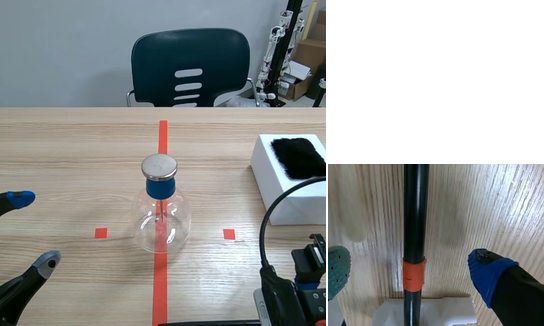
Q1. What distance separates the black charging rod near x=414, y=203 from the point at x=400, y=188? Tell me briefly.
A1. About 2.5cm.

Q2. Guess how far the black charging rod near x=414, y=203 is from the lens. Tell me briefly.
A2. Close to 8.4cm.

Q3. How far is the point at x=351, y=197 from me, looking through this camera? Answer in a sentence.
A3. I'd estimate 10.4cm.

